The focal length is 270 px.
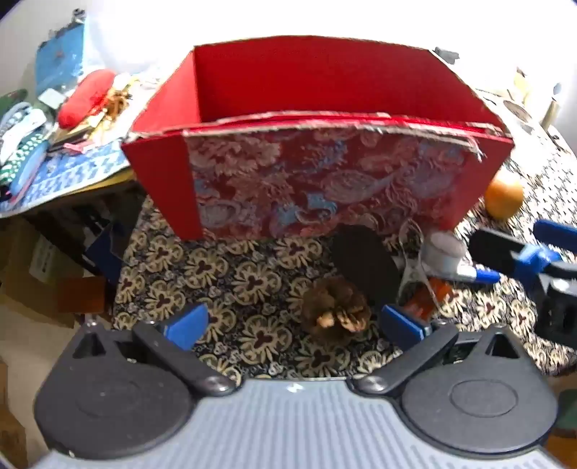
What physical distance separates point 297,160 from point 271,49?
0.203m

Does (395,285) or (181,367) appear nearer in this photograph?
(181,367)

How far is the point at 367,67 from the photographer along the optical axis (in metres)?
0.286

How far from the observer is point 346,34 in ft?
1.823

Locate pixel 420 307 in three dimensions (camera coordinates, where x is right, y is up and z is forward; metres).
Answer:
(0.105, -0.058, 0.206)

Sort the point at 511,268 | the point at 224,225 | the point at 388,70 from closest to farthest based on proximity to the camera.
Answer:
1. the point at 511,268
2. the point at 224,225
3. the point at 388,70

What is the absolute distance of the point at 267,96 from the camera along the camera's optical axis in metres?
0.320

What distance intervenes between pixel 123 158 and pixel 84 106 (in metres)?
0.210

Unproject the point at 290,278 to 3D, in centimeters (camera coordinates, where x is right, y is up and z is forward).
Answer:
(-0.6, -3.5, 23.9)

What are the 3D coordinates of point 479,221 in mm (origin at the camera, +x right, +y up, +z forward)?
(219, 22, 269)

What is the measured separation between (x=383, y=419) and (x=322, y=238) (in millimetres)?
218

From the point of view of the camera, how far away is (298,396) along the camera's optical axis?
55 mm

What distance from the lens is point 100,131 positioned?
1.292 feet

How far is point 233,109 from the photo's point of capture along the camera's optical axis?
1.081 feet

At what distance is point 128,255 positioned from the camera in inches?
9.89

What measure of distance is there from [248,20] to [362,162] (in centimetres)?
63.9

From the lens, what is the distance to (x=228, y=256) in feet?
0.822

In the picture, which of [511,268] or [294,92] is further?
[294,92]

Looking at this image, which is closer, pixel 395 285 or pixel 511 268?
pixel 511 268

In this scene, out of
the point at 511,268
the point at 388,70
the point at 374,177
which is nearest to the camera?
the point at 511,268

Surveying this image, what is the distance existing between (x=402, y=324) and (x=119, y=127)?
54.1cm

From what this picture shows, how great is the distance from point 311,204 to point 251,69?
8.20 inches

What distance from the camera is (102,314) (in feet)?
2.566
